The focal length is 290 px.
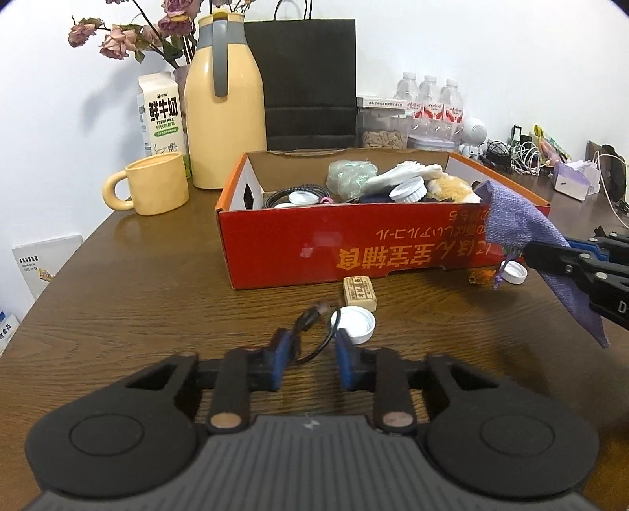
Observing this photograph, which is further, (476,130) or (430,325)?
(476,130)

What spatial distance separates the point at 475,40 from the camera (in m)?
0.554

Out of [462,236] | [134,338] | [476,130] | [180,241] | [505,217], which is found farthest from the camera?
[476,130]

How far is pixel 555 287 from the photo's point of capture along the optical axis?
14.8 cm

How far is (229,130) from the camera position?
418mm

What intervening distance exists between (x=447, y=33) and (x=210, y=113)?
0.665 m

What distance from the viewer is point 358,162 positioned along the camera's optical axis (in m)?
0.379

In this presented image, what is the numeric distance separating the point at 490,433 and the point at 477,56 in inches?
36.53

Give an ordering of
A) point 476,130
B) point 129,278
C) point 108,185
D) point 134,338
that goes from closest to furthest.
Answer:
point 134,338 < point 129,278 < point 108,185 < point 476,130

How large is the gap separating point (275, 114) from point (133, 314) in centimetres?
48.7

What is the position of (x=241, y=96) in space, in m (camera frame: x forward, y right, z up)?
(0.400, -0.112, 0.262)

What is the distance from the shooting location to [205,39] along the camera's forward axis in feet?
1.134

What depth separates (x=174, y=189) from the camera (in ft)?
1.300

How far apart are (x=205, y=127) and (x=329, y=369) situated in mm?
409

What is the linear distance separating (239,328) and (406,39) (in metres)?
0.769

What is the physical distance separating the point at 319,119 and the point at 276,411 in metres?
0.558

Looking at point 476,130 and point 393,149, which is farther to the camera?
point 476,130

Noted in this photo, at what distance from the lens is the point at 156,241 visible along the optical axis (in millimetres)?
322

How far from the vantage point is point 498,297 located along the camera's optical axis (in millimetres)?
224

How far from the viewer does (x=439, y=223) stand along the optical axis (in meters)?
0.224

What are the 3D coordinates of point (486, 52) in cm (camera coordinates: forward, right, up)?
(57.3, 50.2, 61.0)

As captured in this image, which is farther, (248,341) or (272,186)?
(272,186)

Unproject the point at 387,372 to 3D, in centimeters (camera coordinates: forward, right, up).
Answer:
(8.4, 2.3, -3.4)
